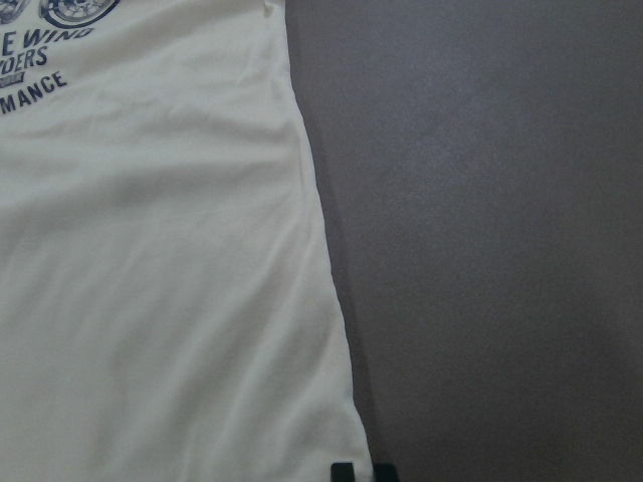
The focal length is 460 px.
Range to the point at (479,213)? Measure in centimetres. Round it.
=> 20 cm, roughly.
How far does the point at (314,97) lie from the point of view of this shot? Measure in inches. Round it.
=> Its depth is about 9 in.
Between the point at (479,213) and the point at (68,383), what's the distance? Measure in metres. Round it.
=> approx 0.18 m
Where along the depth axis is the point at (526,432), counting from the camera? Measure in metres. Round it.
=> It's about 0.16 m away.
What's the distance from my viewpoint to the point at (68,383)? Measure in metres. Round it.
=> Looks like 0.18 m.
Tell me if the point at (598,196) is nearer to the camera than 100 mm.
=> no
